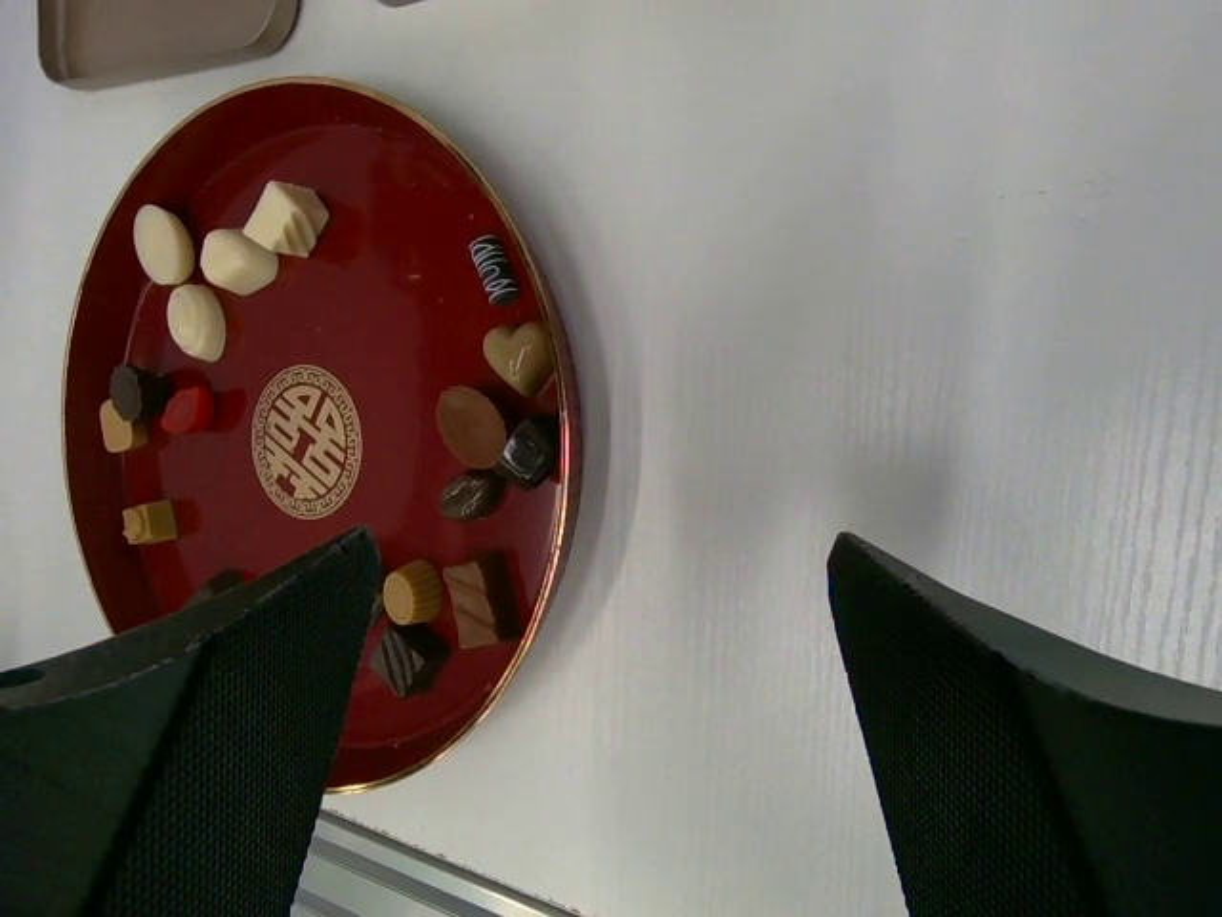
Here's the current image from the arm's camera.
true width of the chocolate seen at [472, 495]: 2.4cm
the red plate seen at [384, 316] depth estimate: 31.4cm
camera depth of the gold emblem seen at [302, 425]: 33.9cm
